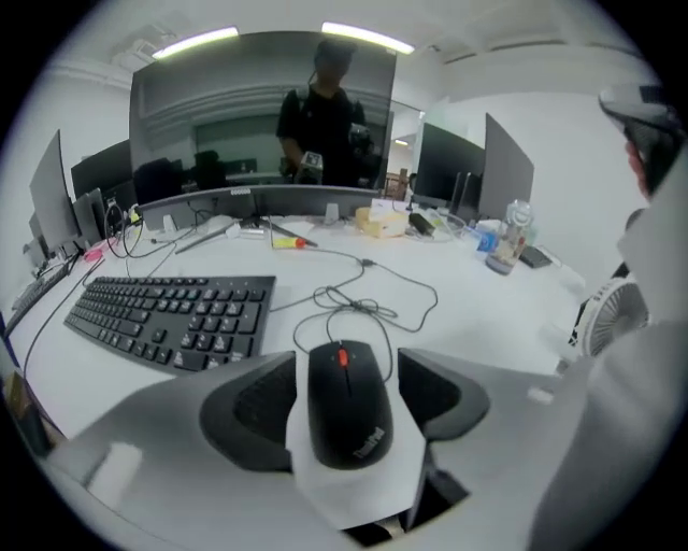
| the spot at (270, 333)-the spot at (294, 412) closer to camera | the spot at (294, 412) |
| the spot at (259, 308) distance from lens | 0.15 m |
| the spot at (291, 205) camera depth | 0.45 m |
| closer to camera (the spot at (342, 226) vs the spot at (405, 136)) | the spot at (342, 226) |
| direct distance the spot at (270, 333)–the spot at (452, 215) | 0.76 m |
| the spot at (452, 215) distance from viewpoint | 0.60 m |
| range the spot at (405, 136) to the spot at (291, 205) | 3.27 m |
